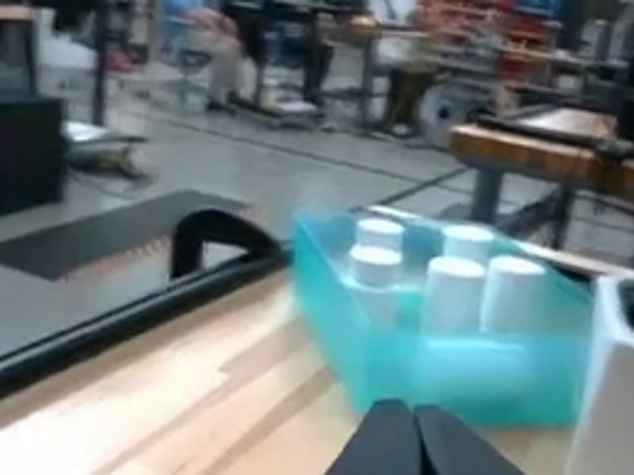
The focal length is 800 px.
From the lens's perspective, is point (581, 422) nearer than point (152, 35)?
Yes

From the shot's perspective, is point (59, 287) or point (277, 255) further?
point (59, 287)

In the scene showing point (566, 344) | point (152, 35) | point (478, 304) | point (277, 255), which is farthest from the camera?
point (152, 35)

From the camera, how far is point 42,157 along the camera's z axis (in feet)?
12.69

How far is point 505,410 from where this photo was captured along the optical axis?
19.67 inches

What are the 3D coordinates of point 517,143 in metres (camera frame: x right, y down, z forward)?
(0.473, -0.219, 1.876)

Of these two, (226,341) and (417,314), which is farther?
(417,314)

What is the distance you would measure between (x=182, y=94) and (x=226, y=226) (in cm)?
529.0

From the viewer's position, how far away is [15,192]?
12.412 ft

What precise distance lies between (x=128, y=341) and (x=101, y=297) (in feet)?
8.13

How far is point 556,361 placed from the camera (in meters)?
0.49

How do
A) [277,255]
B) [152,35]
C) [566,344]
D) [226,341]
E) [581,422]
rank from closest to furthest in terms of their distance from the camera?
1. [581,422]
2. [566,344]
3. [226,341]
4. [277,255]
5. [152,35]

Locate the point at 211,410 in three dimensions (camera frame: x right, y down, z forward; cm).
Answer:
(-6.5, 10.7, 48.7)

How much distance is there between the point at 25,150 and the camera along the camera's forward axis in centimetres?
377.2

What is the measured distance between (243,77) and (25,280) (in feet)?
10.23

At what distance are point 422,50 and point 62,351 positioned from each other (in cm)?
526.5

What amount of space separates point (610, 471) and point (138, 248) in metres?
3.34

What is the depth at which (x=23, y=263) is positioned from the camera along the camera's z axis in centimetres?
317.3

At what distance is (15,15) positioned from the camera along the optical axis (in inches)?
155.99

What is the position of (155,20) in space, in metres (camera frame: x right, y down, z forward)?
(-1.117, -1.492, 5.717)

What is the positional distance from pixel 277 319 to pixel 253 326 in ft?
0.08

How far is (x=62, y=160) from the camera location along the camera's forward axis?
13.056 feet

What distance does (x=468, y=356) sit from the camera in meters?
0.48
